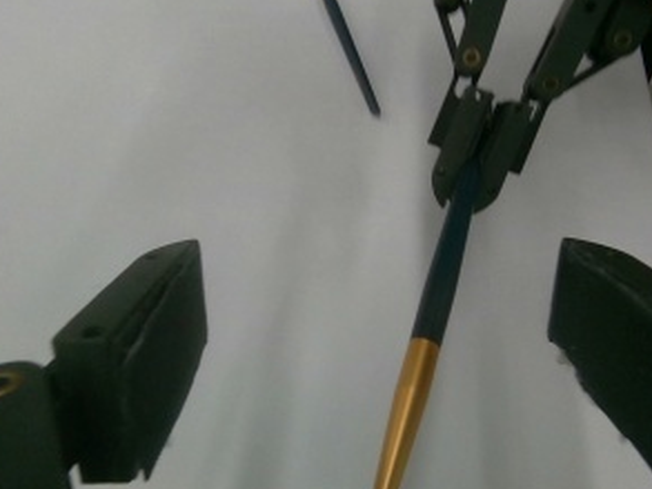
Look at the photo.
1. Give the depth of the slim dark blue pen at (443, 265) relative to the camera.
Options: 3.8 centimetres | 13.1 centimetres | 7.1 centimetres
13.1 centimetres
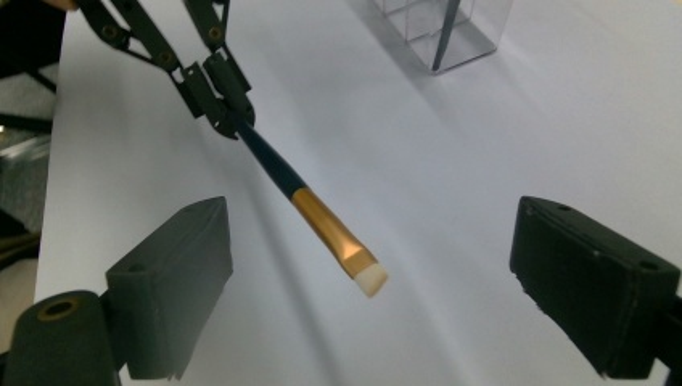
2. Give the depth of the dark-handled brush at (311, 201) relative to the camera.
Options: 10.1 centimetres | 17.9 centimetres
10.1 centimetres
